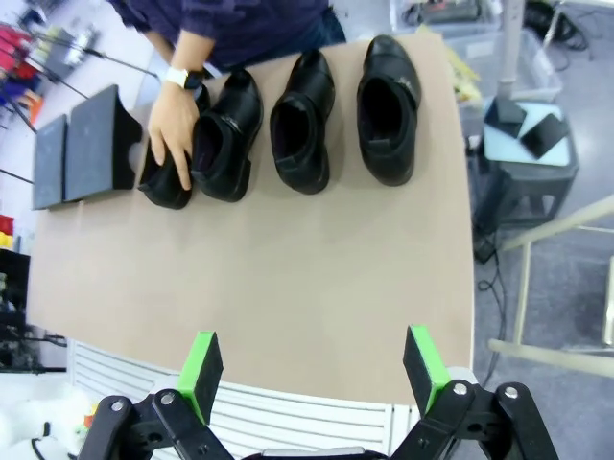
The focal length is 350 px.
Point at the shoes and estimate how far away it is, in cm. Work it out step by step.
Location: (302, 127)
Endpoints: (269, 119), (325, 123)
Apparent span = √((325 - 269)² + (123 - 119)²) = 56 px
Actual span ≈ 8.1 cm
Depth = focal length · actual span / apparent span = 350 · 8.1 / 56 = 50.6 cm
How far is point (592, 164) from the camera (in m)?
1.08
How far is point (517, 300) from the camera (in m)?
1.13
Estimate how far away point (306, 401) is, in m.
0.60
